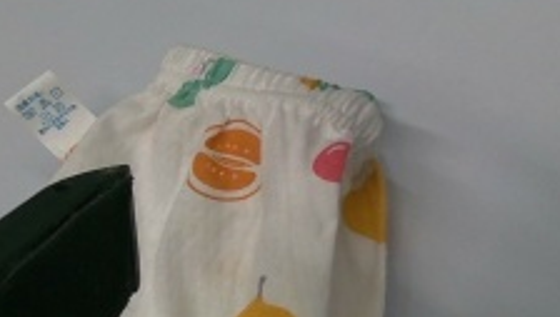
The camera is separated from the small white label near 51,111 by 22.6 centimetres.
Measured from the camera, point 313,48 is 23.9 centimetres away.
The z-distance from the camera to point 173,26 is 27.8 centimetres.
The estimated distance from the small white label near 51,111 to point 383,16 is 14.4 centimetres.
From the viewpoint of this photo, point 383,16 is 23.8 centimetres away.
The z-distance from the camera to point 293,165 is 15.7 centimetres.
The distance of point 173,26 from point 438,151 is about 15.5 centimetres.
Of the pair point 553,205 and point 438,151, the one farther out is point 438,151.
